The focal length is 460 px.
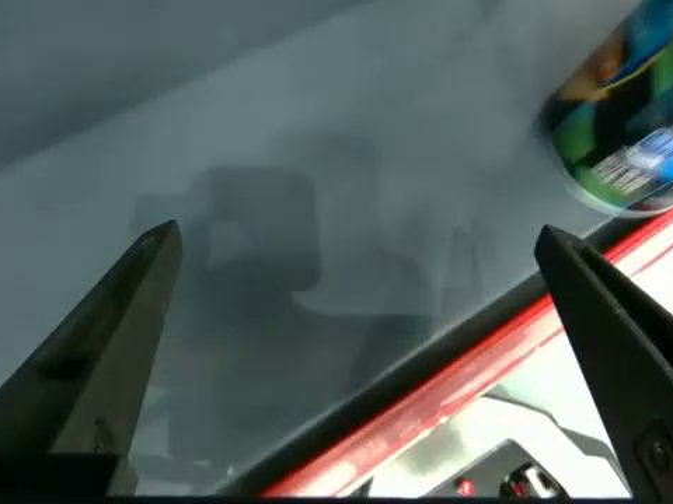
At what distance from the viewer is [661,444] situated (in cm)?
7.8

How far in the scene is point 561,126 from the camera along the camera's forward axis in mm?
185

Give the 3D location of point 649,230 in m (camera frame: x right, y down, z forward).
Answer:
(0.125, -0.009, 0.183)

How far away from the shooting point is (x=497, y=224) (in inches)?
6.98

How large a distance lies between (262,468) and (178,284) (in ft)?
0.22

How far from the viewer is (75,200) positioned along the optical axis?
166mm

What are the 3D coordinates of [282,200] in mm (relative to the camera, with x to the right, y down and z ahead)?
(-21, -19, 173)

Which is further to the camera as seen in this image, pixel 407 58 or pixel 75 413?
pixel 407 58

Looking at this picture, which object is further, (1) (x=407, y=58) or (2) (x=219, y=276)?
(1) (x=407, y=58)

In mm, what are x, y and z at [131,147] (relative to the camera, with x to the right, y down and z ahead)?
(-80, -40, 175)

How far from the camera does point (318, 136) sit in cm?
18.4

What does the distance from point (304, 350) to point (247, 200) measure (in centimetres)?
6.0

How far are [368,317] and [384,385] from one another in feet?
0.08

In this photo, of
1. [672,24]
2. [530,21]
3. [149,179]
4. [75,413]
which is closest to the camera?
[75,413]

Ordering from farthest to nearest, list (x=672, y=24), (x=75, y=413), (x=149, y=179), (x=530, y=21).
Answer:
(x=530, y=21), (x=149, y=179), (x=672, y=24), (x=75, y=413)

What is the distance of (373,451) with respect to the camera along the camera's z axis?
149 millimetres

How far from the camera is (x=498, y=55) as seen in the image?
20.8 centimetres

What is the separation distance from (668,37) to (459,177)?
7.6cm

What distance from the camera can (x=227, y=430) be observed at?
0.15 metres

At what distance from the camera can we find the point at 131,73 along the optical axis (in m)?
0.19

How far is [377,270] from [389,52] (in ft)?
0.34

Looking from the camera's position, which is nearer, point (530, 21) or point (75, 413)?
point (75, 413)
